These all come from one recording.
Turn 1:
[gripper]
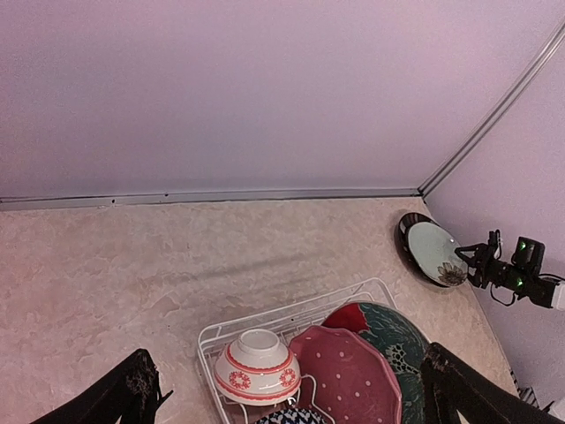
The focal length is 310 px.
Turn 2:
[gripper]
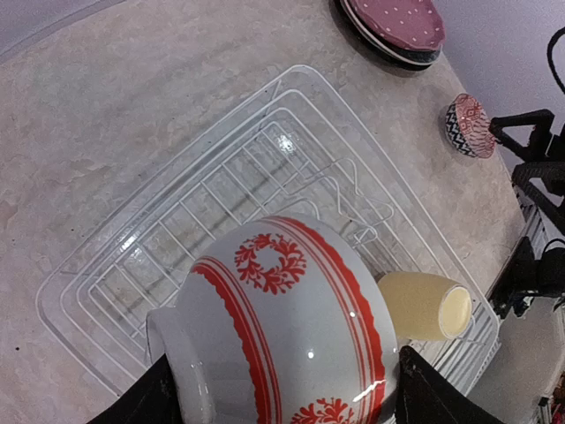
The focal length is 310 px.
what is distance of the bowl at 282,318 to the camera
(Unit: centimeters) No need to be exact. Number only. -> 9
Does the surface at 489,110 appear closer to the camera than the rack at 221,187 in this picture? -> No.
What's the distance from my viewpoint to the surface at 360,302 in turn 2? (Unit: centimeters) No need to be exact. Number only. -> 9
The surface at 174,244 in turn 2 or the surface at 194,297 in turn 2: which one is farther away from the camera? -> surface at 174,244 in turn 2
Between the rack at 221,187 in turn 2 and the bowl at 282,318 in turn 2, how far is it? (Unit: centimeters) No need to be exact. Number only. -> 27
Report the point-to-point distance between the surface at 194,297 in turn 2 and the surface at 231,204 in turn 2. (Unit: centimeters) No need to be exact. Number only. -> 24
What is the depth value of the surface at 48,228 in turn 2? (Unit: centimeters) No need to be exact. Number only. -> 27
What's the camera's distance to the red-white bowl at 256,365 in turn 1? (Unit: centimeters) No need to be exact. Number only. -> 32
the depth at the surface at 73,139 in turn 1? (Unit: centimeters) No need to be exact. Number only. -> 39
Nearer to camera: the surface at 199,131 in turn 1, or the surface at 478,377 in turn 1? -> surface at 478,377 in turn 1
